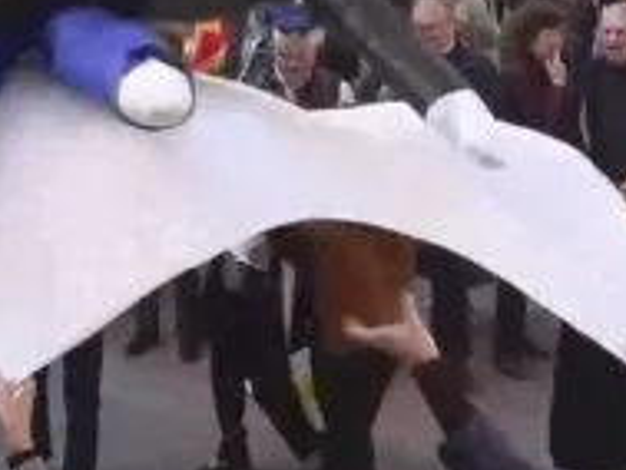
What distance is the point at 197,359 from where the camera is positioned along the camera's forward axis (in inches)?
270

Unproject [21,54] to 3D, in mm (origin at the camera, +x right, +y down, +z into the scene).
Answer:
(-528, -327, 2844)

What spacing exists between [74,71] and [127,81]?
0.16m

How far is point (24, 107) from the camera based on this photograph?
273 centimetres

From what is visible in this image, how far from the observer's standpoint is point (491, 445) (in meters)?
2.74

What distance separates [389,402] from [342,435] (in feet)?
5.72

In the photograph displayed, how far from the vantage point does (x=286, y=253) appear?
439 cm

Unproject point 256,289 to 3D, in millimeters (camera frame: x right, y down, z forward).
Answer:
(-190, 180, 5319)

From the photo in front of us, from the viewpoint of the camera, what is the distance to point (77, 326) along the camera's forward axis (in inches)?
91.8

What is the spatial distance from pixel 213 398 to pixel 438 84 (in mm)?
3441

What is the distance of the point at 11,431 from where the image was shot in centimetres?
244

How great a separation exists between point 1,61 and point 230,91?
1.43ft

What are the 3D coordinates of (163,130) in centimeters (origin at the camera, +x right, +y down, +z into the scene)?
(-24, -17, 260)

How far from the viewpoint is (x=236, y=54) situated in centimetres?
672

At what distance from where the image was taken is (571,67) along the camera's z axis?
318 inches

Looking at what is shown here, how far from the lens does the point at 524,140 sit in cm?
315
